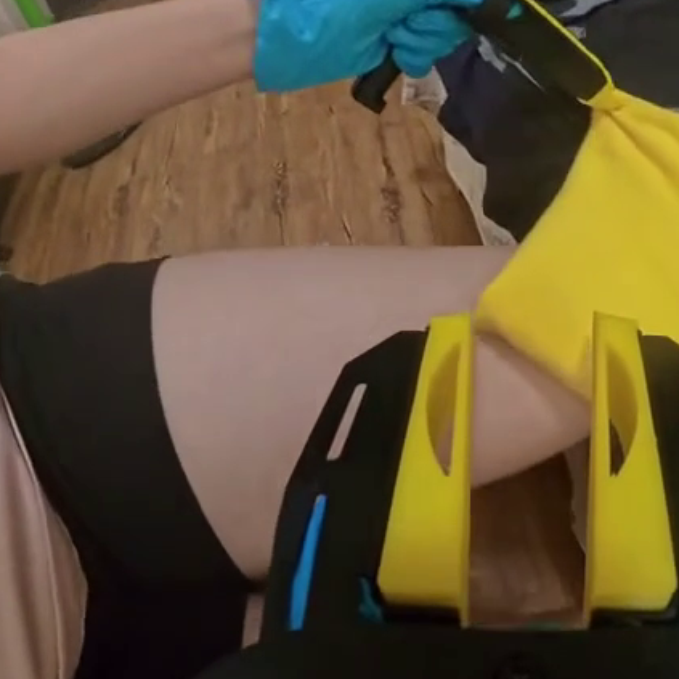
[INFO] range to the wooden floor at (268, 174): 1.15 metres
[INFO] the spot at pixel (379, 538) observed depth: 0.07 metres
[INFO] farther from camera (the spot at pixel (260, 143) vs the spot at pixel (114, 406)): the spot at pixel (260, 143)
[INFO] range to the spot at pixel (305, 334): 0.21 metres
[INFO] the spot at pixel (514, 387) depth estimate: 0.18 metres
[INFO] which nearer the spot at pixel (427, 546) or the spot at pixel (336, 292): the spot at pixel (427, 546)
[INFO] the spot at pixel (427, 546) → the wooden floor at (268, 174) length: 1.19 metres
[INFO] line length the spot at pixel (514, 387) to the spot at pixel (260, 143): 1.20 metres
